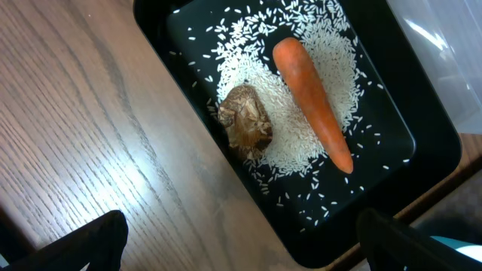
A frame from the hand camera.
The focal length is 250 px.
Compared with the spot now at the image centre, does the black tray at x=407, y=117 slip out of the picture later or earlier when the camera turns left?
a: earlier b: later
a
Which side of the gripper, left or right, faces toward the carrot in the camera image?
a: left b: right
b
